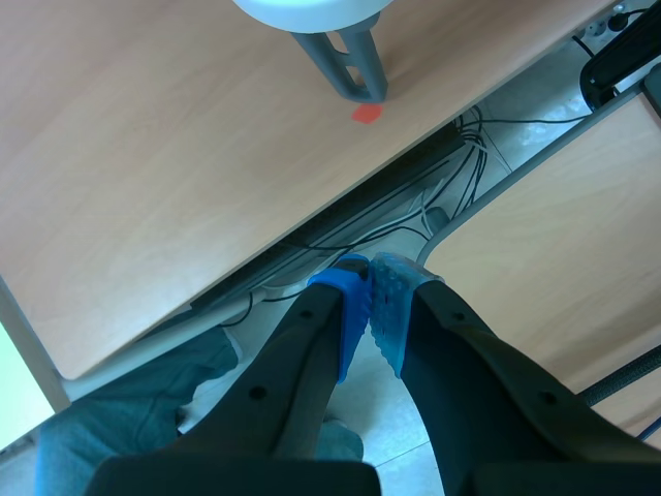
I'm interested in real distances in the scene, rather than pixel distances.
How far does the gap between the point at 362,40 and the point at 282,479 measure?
247 mm

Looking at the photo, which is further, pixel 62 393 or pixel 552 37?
pixel 62 393

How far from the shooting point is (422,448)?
1.154 meters

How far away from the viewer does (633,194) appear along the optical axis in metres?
0.326

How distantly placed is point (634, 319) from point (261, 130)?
14.89 inches

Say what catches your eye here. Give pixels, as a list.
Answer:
- table leg [346,58]

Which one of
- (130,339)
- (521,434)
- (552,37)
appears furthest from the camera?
(130,339)

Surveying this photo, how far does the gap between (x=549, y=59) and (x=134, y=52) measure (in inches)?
35.95

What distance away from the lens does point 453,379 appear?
8.6 cm

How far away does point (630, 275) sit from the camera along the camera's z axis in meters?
0.333

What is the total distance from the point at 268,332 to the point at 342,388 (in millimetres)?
270

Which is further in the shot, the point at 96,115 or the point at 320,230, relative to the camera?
the point at 320,230

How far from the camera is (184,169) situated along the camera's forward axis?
0.435 meters

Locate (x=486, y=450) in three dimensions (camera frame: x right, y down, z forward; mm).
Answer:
(28, 35, 74)

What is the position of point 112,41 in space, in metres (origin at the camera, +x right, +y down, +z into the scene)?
(-0.242, -0.235, 0.439)

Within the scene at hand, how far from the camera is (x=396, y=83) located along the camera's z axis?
0.373m

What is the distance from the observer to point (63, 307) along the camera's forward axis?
49.4 centimetres

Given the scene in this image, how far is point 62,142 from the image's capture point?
0.468 metres
